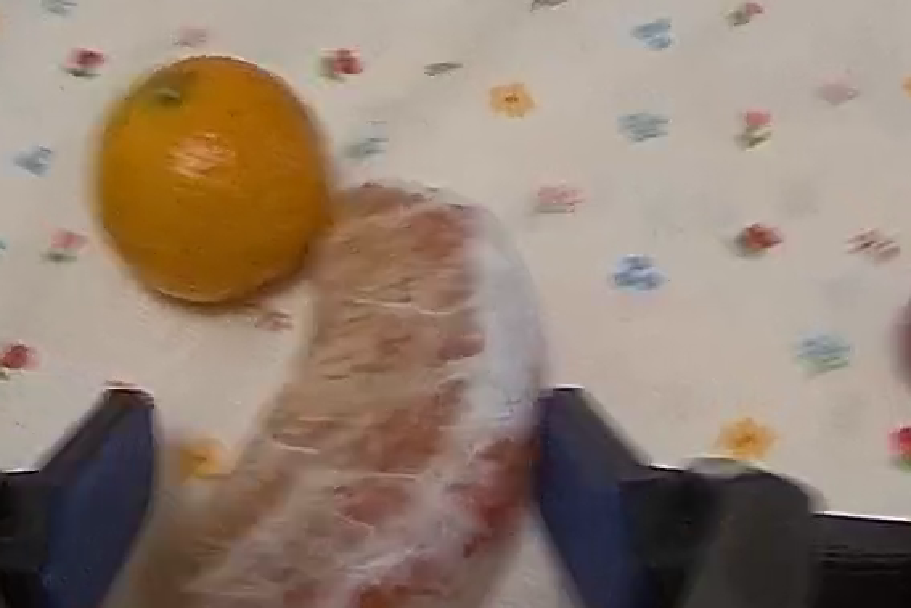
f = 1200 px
Operator: If I exchange the positions of the peeled segment and the orange at (212, 179), which way does the peeled segment travel in this photo, left or right?
Robot: left
Operator: If a scanner moves across this frame right to left, which of the peeled segment or the orange at (212, 179) gets scanned earlier?
Robot: the peeled segment
Operator: If the items were numbered upward starting from the bottom of the picture, which of the peeled segment or the orange at (212, 179) gets the larger number?
Robot: the orange
Operator: Suppose a haze effect is added that grows stronger toward the bottom of the picture; which of the orange at (212, 179) or the peeled segment looks hazier?
Robot: the peeled segment
